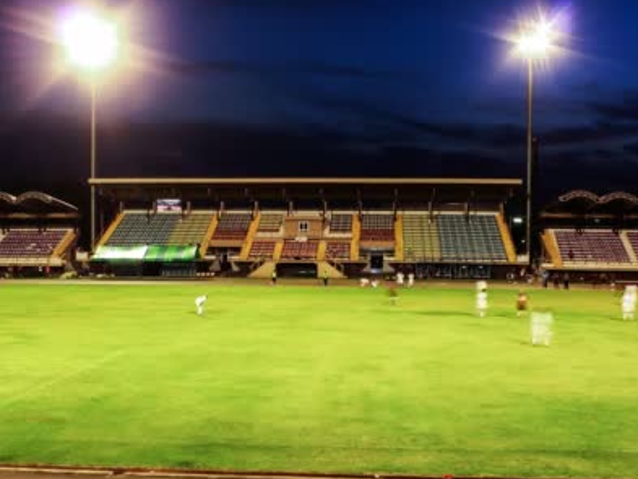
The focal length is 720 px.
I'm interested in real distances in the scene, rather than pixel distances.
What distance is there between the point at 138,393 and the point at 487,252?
64.7 meters

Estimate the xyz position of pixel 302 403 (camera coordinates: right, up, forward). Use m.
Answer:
(-0.36, -3.62, 15.84)

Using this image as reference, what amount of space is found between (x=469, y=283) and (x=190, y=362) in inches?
2075

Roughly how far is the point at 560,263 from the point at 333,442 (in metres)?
66.8

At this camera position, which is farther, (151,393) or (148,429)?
(151,393)

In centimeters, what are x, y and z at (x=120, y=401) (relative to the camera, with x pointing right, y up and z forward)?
(-442, -362, 1595)

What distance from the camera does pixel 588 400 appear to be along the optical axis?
16305 millimetres

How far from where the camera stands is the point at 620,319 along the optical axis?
35384 mm

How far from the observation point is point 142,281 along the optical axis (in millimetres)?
69870

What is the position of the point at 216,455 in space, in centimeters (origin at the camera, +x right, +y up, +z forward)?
(-174, -367, 1217)

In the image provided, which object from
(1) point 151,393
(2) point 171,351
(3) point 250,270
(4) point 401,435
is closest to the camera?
(4) point 401,435

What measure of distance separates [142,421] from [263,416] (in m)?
2.44

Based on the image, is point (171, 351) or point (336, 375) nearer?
point (336, 375)

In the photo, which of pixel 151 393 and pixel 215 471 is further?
pixel 151 393

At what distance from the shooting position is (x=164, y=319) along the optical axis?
111 ft

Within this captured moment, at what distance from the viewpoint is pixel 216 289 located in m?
56.7

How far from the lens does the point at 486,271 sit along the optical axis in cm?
7623

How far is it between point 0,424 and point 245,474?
5850 millimetres

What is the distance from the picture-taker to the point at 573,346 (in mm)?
24881

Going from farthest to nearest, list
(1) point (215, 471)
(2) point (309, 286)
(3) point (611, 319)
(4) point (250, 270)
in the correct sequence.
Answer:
1. (4) point (250, 270)
2. (2) point (309, 286)
3. (3) point (611, 319)
4. (1) point (215, 471)

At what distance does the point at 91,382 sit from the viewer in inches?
715

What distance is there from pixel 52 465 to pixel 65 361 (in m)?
10.2

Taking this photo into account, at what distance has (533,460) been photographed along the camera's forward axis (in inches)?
471
